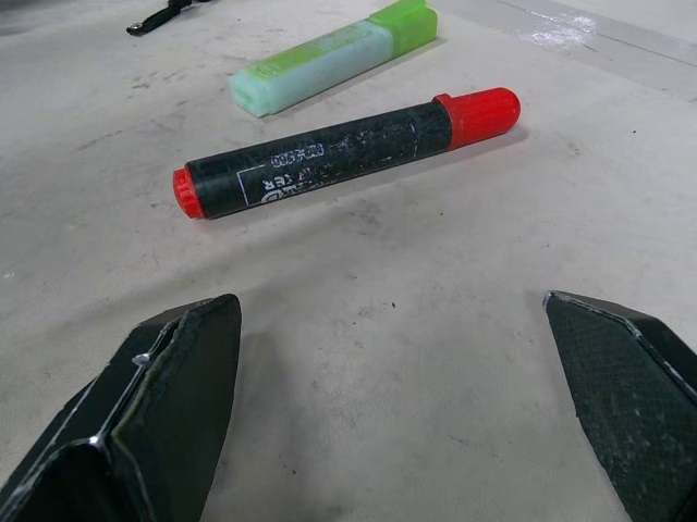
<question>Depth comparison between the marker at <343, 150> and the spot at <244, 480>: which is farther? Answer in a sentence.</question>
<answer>That would be the marker at <343, 150>.</answer>
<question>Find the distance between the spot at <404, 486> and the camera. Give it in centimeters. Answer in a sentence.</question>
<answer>I'd say 8.3 centimeters.</answer>
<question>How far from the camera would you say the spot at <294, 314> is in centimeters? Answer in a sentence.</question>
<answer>I'd say 10.9 centimeters.</answer>
